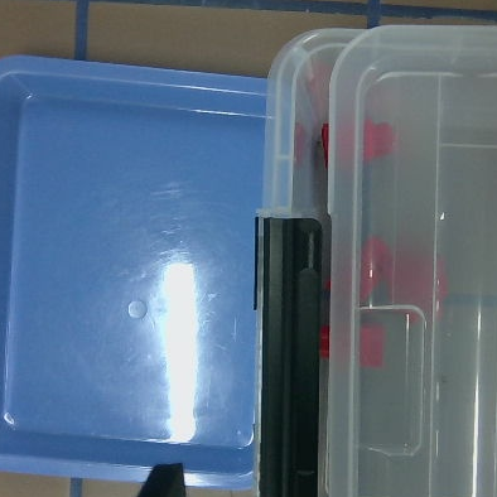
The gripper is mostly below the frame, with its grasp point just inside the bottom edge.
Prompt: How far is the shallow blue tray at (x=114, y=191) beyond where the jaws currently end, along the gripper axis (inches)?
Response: 13.3

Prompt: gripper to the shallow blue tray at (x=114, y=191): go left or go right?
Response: left

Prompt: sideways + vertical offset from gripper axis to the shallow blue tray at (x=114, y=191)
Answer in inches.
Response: left: 7.2, up: 3.2

